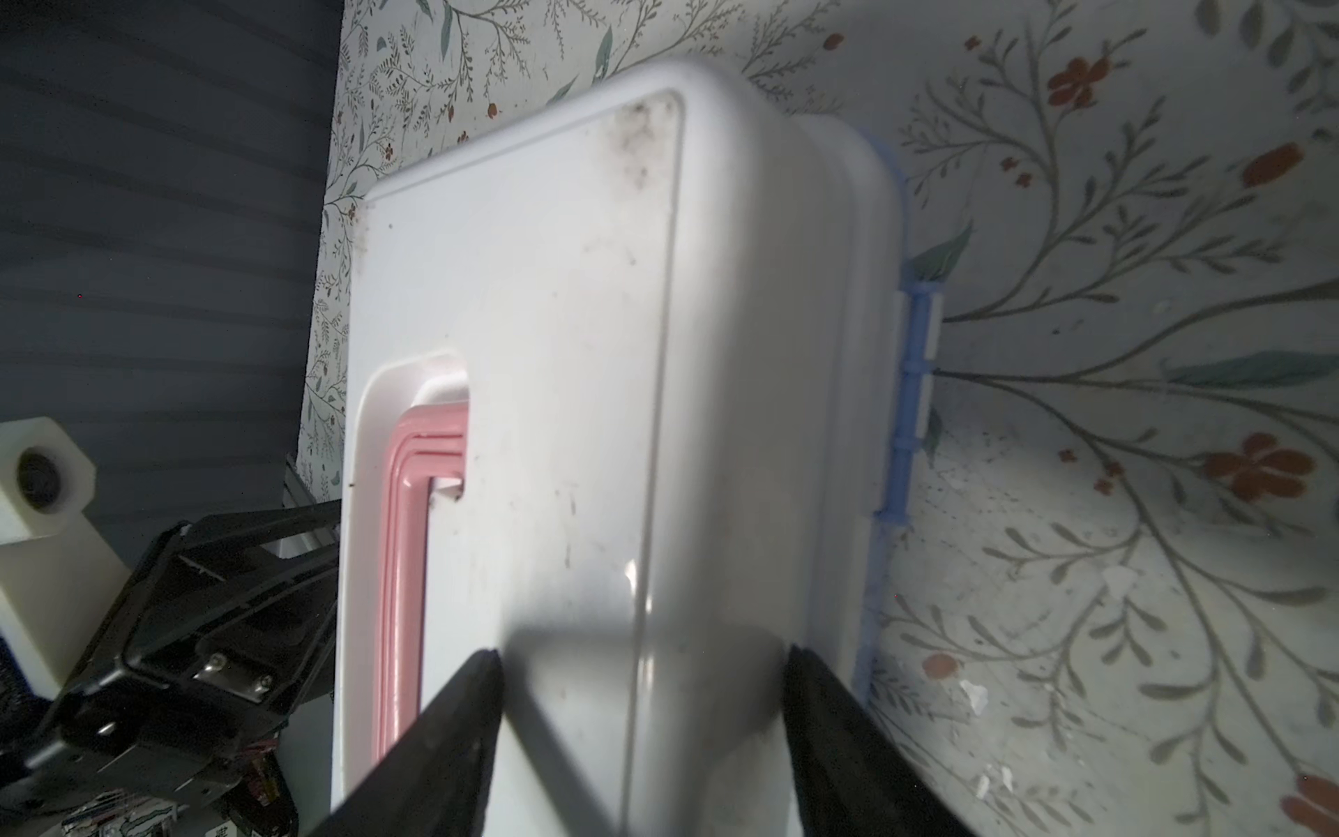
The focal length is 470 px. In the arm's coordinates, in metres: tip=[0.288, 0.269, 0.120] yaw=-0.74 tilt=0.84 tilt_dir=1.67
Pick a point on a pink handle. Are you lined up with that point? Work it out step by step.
Pink handle: pixel (425, 451)
Where the gripper would land if lowered straight down: (640, 676)
Gap right in the image ≈ -0.055 m
Gap up in the image ≈ 0.041 m
Image right, in the arm's axes = (cos(yaw), sin(yaw)) = (cos(-0.74), sin(-0.74)) = (0.738, -0.674)
Image up, in the arm's axes = (-sin(yaw), cos(yaw)) = (0.674, 0.738)
Move = gap right × image right + gap up × image up = -0.055 × (0.738, -0.674) + 0.041 × (0.674, 0.738) = (-0.013, 0.067) m
New position = tip + move = (0.288, 0.269) + (-0.013, 0.067) = (0.275, 0.336) m
Distance to move = √((-0.013)² + 0.067²) = 0.068 m
Lined up (within 0.02 m)? 0.068 ≥ 0.02, so no
